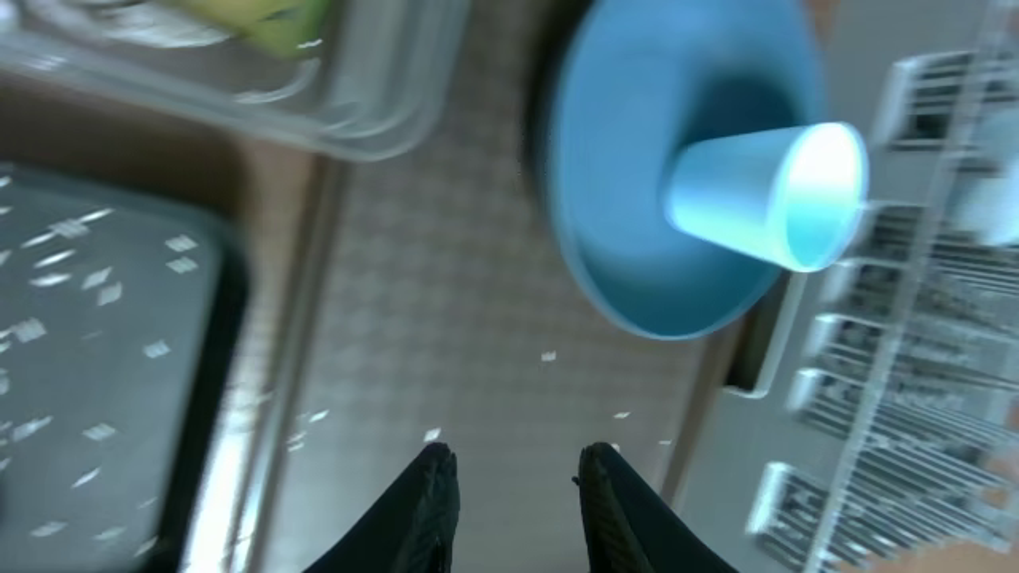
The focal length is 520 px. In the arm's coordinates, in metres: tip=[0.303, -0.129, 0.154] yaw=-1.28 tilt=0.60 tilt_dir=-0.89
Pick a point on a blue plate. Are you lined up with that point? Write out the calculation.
Blue plate: at (688, 70)
Spot straight below the gripper: (317, 288)
Gap right in the image ≈ 0.218 m
Gap up in the image ≈ 0.109 m
Image right, in the arm's axes = (cos(yaw), sin(yaw)) = (cos(-1.28), sin(-1.28)) = (0.287, -0.958)
Image up, in the arm's axes = (-sin(yaw), cos(yaw)) = (0.958, 0.287)
Move = gap right × image right + gap up × image up = 0.218 × (0.287, -0.958) + 0.109 × (0.958, 0.287) = (0.167, -0.178) m
New position = tip + move = (0.303, -0.129) + (0.167, -0.178) = (0.470, -0.307) m
Length of the move = √(0.167² + (-0.178)²) = 0.244 m
Lined up (within 0.02 m)? 0.244 ≥ 0.02, so no
